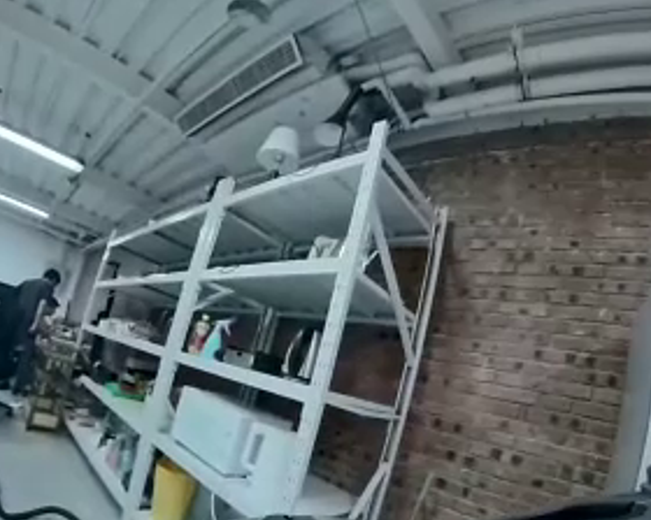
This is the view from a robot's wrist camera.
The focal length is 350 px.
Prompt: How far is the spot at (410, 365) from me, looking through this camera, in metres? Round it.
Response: That's 1.46 metres.

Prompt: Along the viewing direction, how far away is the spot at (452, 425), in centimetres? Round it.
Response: 132 centimetres.

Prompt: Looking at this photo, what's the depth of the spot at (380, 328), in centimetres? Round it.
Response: Close to 173 centimetres.

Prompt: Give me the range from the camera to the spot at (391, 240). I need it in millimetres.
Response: Somewhere near 1836 millimetres.

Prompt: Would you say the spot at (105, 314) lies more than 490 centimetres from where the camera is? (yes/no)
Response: no

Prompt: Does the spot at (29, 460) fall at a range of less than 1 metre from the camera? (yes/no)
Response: no

